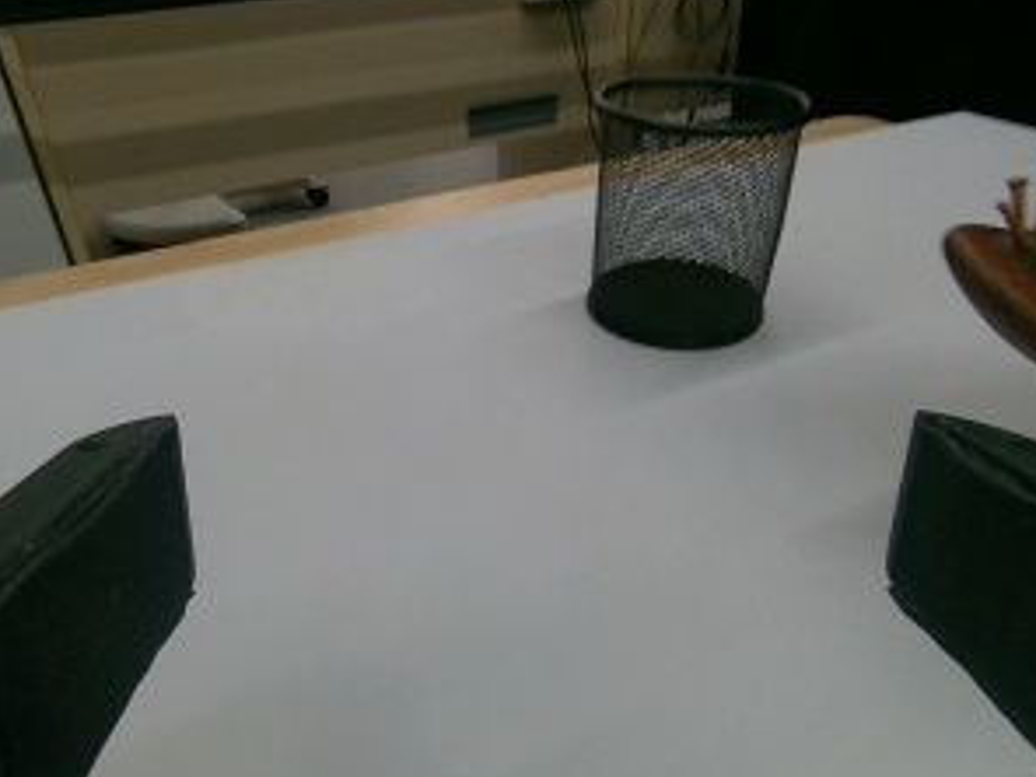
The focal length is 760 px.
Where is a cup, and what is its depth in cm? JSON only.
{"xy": [684, 204], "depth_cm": 30.3}
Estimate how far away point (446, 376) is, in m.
0.328
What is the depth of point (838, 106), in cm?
144.0
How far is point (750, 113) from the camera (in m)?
0.332
